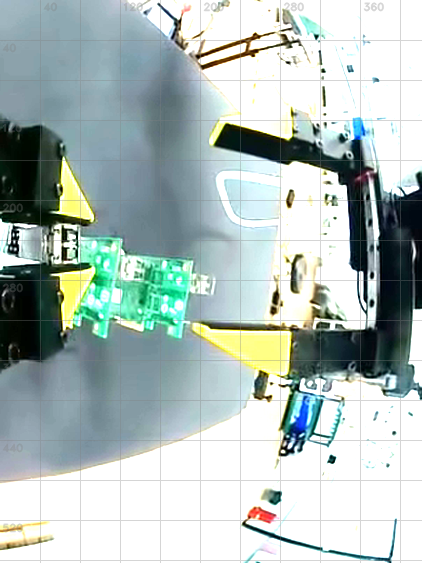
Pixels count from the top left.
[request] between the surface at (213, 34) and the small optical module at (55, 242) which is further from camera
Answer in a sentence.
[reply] The surface at (213, 34) is farther.
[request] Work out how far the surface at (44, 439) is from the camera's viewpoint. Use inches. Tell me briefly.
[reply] 11.0 inches from the camera.
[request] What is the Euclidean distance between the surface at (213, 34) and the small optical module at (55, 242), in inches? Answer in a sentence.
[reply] It comes to 93.8 inches.
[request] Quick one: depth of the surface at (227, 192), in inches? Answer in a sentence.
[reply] It's roughly 21.5 inches from the lens.
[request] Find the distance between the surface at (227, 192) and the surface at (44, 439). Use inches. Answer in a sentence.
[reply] They're about 20.0 inches apart.
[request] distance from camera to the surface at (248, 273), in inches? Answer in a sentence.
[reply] I'd estimate 25.5 inches.
